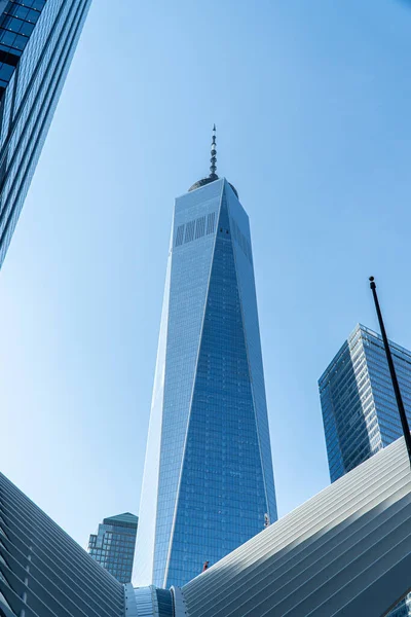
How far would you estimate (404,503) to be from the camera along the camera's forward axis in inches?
719

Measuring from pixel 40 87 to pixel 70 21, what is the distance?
21.2 meters

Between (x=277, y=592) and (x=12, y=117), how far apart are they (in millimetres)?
36884

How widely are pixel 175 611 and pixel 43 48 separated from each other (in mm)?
47437

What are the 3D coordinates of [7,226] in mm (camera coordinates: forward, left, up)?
(59531, 22126, 9138)

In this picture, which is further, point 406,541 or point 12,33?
point 12,33

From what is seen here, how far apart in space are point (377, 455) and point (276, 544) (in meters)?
10.9

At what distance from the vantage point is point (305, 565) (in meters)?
19.5

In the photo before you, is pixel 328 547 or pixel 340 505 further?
pixel 340 505

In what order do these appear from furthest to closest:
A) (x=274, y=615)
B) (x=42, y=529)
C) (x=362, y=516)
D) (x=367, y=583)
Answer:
(x=42, y=529) > (x=362, y=516) > (x=274, y=615) > (x=367, y=583)

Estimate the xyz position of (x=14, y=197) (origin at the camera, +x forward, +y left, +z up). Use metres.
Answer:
(58.97, 21.12, 12.24)

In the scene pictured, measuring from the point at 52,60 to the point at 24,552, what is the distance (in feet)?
186

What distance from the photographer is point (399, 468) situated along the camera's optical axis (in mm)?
23734

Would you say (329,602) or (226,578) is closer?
(329,602)

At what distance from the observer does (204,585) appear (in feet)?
98.4

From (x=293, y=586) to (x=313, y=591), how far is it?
2055 mm

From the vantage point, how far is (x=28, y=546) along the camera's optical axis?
22828mm

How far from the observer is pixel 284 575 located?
66.1 feet

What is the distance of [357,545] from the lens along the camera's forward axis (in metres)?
17.4

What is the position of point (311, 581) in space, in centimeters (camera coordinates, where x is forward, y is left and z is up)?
(1738, -347, -891)

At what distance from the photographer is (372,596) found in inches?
527

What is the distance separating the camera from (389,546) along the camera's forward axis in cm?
1557

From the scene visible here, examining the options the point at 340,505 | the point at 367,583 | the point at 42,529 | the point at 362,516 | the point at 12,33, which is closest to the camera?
the point at 367,583
